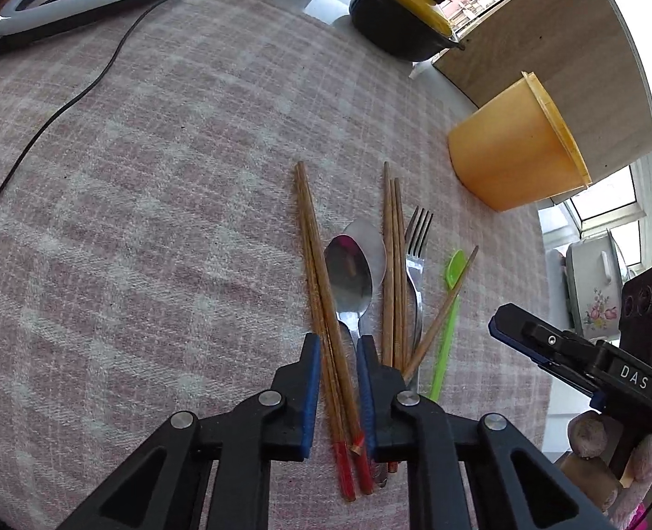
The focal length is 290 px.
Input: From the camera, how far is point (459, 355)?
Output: Approximately 22.3 centimeters.
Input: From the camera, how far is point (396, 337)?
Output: Approximately 18.5 centimeters.
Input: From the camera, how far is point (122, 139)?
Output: Approximately 12.7 centimeters.
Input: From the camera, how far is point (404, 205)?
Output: Approximately 23.0 centimeters.
